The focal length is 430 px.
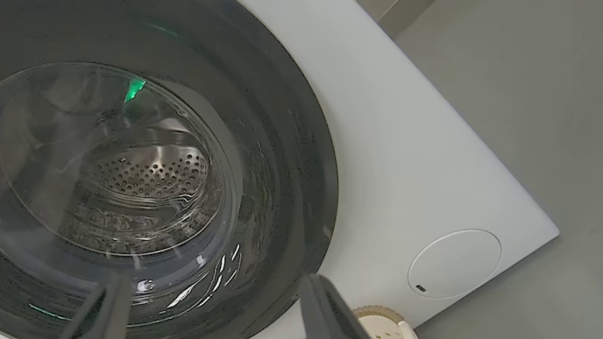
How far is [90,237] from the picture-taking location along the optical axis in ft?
1.608

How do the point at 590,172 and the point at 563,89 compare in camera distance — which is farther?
the point at 563,89

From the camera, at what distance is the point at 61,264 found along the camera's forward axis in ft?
1.567

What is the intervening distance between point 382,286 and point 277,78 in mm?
316

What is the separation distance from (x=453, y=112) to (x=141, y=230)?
0.354m

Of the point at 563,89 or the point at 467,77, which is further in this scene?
the point at 467,77

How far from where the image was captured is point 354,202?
483 millimetres

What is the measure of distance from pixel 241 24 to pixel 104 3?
0.329ft

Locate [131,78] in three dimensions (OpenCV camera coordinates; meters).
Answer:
(-0.158, -0.087, 0.395)

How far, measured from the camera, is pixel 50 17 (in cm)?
30.7

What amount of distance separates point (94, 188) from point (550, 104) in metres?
0.646

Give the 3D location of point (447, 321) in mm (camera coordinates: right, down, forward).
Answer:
(185, 196, 601)

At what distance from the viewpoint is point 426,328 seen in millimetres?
613

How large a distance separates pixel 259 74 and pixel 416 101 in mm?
162

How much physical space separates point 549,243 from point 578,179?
3.62 inches

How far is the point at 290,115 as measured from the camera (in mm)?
371

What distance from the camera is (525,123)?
0.732m

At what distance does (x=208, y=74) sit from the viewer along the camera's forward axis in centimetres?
35.0

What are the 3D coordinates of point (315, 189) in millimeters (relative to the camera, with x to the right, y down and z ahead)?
(12, 18, 413)

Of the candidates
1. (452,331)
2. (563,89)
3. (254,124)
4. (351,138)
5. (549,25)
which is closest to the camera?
(254,124)

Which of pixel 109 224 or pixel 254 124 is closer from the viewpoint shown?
pixel 254 124

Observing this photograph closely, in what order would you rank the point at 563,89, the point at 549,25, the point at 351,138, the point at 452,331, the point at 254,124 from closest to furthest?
the point at 254,124 < the point at 351,138 < the point at 452,331 < the point at 563,89 < the point at 549,25

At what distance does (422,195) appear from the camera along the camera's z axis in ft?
1.621
